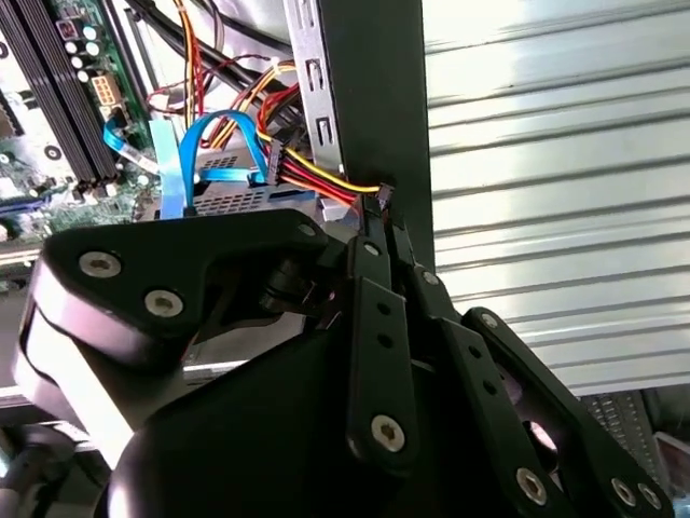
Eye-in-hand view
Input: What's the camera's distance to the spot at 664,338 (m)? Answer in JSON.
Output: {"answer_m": 0.470}
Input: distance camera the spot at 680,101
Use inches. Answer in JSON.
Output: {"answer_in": 13.2}
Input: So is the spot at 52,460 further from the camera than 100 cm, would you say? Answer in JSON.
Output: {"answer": false}
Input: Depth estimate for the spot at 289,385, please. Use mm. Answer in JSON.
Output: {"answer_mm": 74}
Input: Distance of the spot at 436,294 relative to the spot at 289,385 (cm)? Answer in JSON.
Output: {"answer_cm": 6.5}
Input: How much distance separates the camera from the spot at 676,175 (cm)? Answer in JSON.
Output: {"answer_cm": 36.9}
